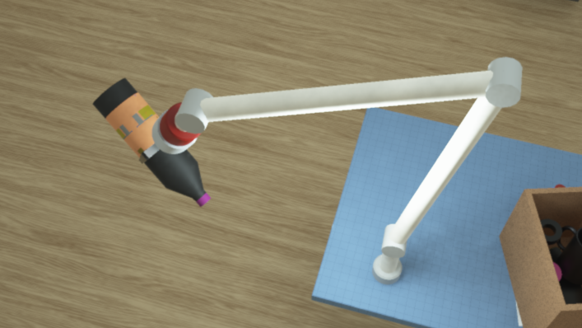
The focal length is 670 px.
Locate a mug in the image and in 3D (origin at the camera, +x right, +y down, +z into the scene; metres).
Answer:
(579, 259), at (0.649, 0.214, 1.478)

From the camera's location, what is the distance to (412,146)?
1869 millimetres

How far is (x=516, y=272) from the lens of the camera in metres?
1.589

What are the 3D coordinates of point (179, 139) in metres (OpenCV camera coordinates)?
(-0.204, -0.044, 1.224)

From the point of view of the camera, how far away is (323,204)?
2804 mm

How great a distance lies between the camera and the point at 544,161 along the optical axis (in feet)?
6.047

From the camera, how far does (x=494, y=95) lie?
1036 millimetres

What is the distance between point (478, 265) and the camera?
1653 mm

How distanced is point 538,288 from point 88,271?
1.772 metres

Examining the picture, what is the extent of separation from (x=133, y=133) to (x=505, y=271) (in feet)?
3.137

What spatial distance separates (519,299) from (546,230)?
205mm

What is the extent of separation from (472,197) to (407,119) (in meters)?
0.308

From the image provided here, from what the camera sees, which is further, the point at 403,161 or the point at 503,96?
the point at 403,161

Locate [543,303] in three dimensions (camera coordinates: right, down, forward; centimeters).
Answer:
(55.1, 30.4, 143.6)

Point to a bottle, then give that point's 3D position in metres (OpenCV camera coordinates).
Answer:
(139, 138), at (-0.314, -0.054, 1.395)

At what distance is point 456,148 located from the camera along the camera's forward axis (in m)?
1.177

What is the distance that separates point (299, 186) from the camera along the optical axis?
2856 millimetres
